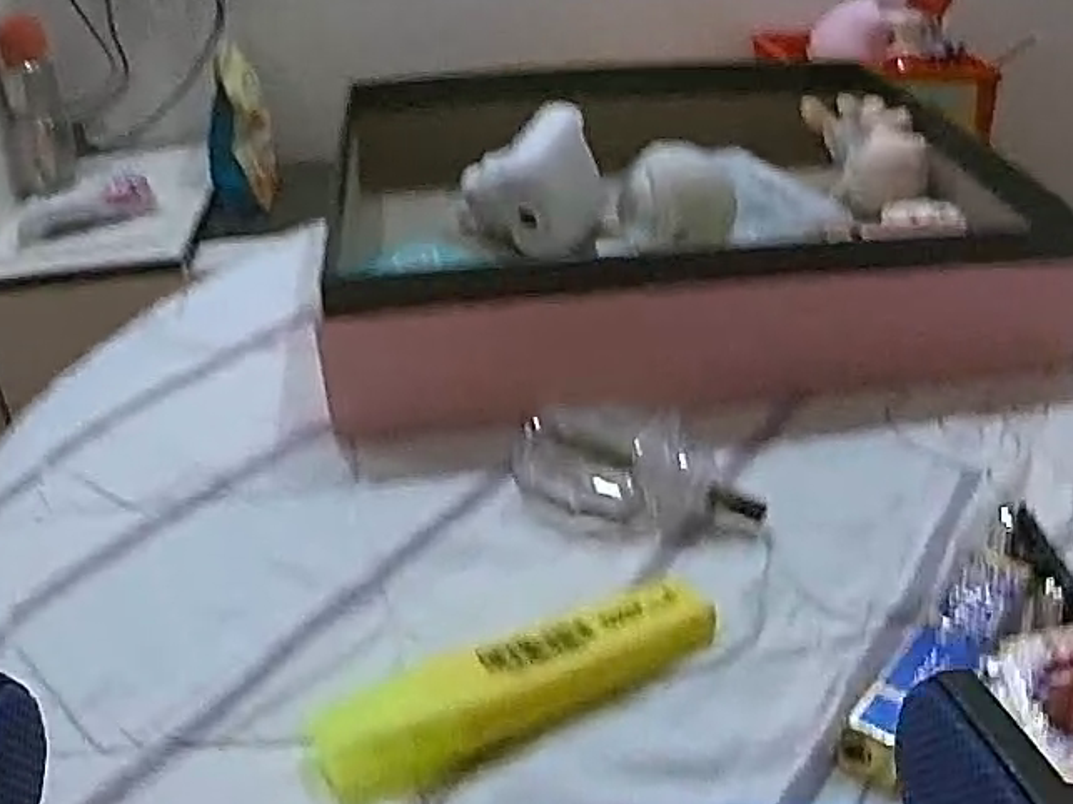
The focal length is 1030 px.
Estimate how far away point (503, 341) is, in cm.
32.0
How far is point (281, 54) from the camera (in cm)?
141.8
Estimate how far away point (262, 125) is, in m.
1.340
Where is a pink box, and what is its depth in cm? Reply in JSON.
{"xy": [416, 347], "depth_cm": 32.0}
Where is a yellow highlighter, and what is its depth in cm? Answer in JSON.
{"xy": [424, 724], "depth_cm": 21.6}
